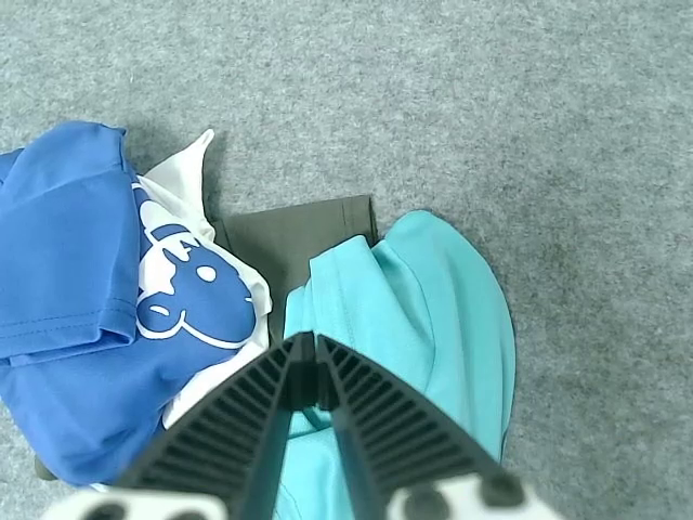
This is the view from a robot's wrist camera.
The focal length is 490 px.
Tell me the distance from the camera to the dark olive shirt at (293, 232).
30.1 cm
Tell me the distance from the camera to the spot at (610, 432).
27.9 cm
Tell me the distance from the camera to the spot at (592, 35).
30.8 cm
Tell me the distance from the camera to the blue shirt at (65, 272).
23.2 cm
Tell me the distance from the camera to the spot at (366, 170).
31.1 cm
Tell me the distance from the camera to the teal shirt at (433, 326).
26.7 cm
